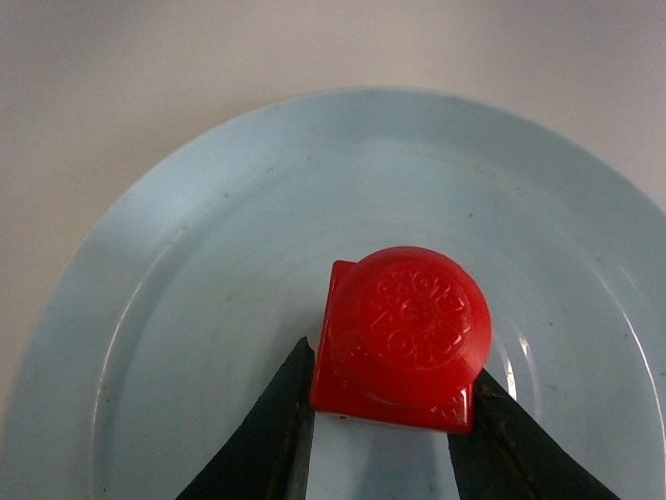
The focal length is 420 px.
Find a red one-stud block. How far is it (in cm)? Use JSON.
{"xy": [406, 341], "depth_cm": 6.9}
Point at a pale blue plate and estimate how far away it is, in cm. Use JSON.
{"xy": [181, 304], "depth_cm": 12.5}
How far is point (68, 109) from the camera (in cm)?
16.2
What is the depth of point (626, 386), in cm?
11.4
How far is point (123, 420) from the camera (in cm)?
11.2
